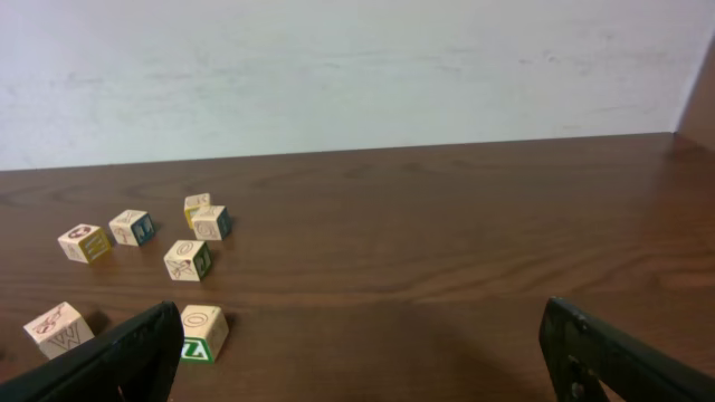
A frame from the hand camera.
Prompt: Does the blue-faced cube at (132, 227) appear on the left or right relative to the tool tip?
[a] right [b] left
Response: [b]

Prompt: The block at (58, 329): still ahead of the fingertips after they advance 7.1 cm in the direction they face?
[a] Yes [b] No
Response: [a]

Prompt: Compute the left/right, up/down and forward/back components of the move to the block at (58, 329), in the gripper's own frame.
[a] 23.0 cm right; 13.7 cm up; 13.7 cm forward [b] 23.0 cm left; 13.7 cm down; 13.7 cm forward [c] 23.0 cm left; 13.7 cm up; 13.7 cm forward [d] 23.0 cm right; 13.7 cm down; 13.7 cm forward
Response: [b]

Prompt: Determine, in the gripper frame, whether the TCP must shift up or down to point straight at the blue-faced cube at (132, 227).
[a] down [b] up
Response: [a]

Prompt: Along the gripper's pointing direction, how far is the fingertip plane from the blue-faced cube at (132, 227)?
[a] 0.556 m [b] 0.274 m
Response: [b]

